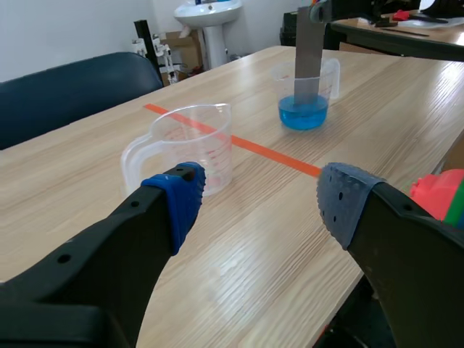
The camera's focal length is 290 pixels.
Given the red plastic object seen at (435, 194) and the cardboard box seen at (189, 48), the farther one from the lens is the cardboard box.
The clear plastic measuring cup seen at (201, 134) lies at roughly 36 cm from the camera.
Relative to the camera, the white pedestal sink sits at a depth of 227 cm.
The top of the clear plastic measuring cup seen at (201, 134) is 9 cm above the work surface.
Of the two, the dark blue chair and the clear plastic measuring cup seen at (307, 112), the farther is the dark blue chair.
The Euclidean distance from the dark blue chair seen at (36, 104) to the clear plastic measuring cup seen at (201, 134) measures 54 cm.
